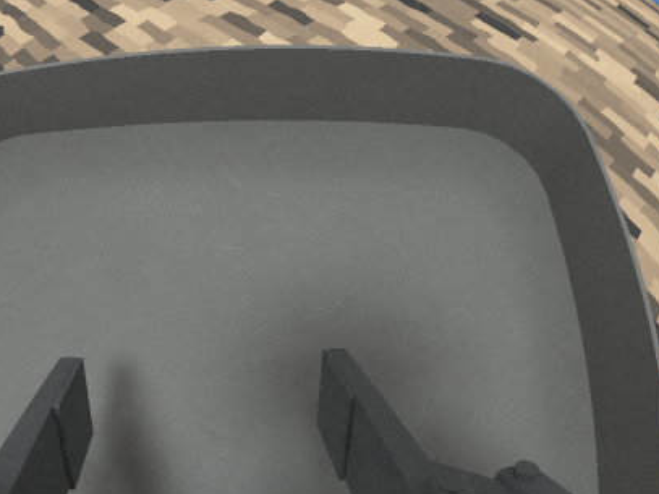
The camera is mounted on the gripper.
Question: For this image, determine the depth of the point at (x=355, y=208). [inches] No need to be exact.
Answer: Approx. 7 in.

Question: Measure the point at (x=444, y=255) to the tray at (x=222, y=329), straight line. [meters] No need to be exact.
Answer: Approx. 0.08 m.

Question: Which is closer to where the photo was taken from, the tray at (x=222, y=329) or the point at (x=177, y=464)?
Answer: The point at (x=177, y=464).

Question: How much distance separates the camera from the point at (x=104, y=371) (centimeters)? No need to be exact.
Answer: Approx. 14 cm.

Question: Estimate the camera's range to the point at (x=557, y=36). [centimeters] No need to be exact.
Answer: Approx. 27 cm.

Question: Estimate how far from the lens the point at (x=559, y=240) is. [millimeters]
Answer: Approx. 187 mm.

